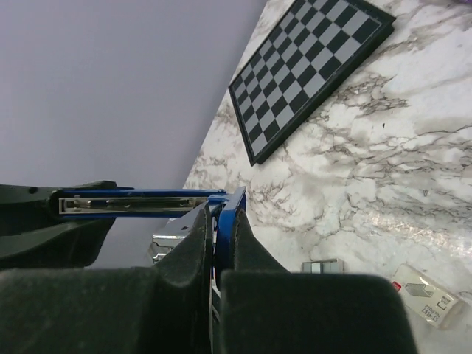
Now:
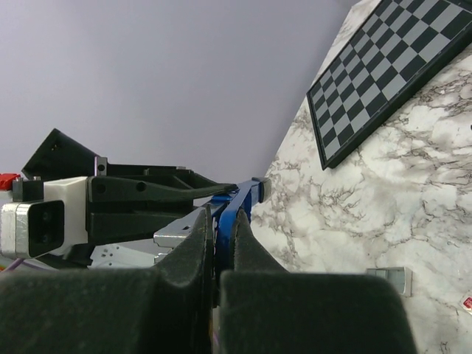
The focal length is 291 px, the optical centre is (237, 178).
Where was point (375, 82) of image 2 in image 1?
[296, 79]
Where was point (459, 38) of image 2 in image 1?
[368, 43]
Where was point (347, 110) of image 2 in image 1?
[271, 106]
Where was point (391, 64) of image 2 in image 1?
[310, 63]
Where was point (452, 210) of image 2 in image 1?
[373, 202]
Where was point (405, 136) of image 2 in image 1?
[327, 132]
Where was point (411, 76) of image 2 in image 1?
[329, 75]
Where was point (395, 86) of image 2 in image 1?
[315, 84]
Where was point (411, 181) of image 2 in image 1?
[335, 176]
